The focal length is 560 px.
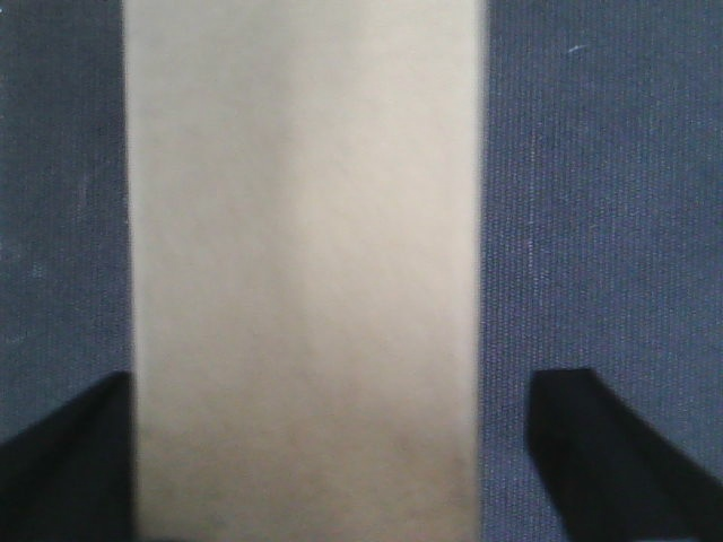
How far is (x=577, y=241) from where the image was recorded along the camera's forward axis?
241 mm

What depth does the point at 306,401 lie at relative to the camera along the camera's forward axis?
3.26 inches

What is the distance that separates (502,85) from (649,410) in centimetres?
15.4

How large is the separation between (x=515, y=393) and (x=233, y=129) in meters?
0.196

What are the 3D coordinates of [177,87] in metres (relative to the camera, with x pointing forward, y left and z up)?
(0.086, 0.027, 0.025)

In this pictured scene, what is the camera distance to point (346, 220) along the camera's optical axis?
84mm

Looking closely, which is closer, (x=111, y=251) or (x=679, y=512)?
(x=679, y=512)

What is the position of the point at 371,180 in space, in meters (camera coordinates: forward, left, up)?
(0.084, -0.003, 0.010)

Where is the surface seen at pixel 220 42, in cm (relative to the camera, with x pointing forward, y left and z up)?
(8.7, 2.0, 3.2)

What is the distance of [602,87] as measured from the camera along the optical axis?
0.240 metres

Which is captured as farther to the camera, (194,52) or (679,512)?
(194,52)

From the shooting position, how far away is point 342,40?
8.4cm

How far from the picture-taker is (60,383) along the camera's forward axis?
9.87 inches

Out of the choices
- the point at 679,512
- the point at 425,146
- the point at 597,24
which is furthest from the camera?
the point at 597,24

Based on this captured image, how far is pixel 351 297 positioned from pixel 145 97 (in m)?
0.045

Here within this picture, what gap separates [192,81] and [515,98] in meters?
0.185

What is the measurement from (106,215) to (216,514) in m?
0.195

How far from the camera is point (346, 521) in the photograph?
8.1 centimetres

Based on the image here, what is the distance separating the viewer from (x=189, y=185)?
0.283 ft

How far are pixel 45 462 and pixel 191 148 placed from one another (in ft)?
0.158

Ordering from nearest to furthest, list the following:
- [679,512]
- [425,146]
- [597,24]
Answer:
[679,512]
[425,146]
[597,24]

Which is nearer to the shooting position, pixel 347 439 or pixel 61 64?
pixel 347 439

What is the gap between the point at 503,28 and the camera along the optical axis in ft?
0.783
